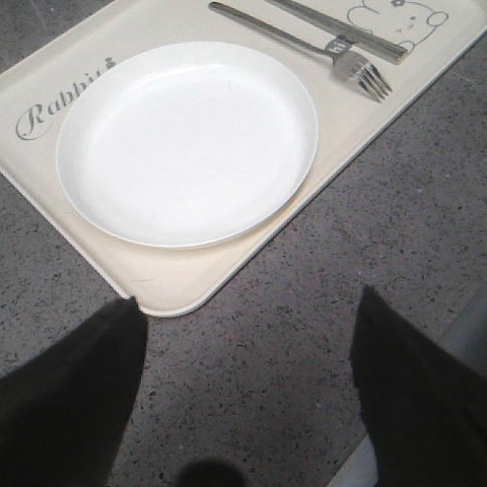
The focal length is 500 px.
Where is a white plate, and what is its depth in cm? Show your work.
Position in the image: (186, 146)
Edges: (58, 145), (316, 145)
Apparent span = 316 - 58 = 258 px
Physical span: about 18.2 cm
Depth = focal length * physical span / apparent span = 500 * 18.2 / 258 = 35.3 cm
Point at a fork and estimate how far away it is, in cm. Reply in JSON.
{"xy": [353, 66], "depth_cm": 37.3}
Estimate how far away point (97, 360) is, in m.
0.093
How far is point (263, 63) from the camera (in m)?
0.381
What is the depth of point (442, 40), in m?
0.399
